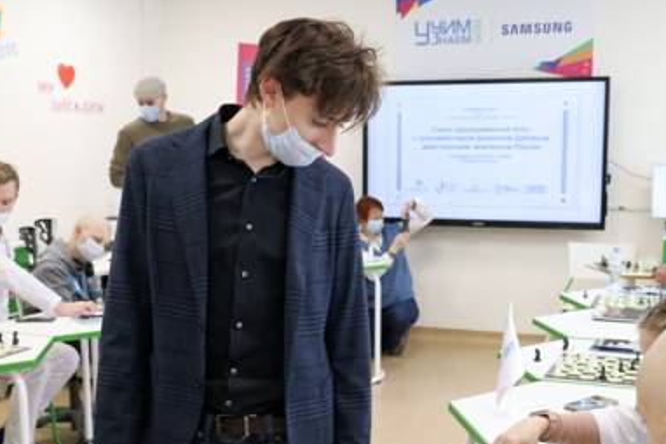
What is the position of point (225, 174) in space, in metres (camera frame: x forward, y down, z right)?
(1.76, -0.09, -0.20)

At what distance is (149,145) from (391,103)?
19.1ft

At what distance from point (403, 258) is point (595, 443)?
5.14m

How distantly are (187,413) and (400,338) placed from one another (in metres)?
5.41

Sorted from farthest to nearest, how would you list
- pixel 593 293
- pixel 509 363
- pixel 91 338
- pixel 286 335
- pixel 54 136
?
pixel 54 136 → pixel 593 293 → pixel 91 338 → pixel 509 363 → pixel 286 335

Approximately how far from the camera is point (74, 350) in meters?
4.63

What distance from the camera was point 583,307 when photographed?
460 centimetres

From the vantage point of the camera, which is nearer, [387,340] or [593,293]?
[593,293]

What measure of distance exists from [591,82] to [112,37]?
3855 millimetres

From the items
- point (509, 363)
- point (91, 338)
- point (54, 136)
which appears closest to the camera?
point (509, 363)

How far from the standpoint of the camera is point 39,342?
3.72 m

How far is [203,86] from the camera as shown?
26.8 ft

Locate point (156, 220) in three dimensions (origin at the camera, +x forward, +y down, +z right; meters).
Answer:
(1.71, 0.00, -0.33)

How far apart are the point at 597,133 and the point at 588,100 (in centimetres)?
26

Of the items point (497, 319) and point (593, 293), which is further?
point (497, 319)

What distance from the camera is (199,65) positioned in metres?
8.19

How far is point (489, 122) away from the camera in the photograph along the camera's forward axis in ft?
23.7

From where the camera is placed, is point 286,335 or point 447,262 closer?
point 286,335

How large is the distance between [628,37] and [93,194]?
4307 mm

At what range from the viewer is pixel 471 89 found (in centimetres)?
725

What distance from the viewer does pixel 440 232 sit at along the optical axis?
24.8ft

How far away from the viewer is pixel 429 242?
7604mm

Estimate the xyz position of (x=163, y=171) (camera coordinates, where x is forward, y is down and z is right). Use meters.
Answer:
(1.73, -0.09, -0.32)
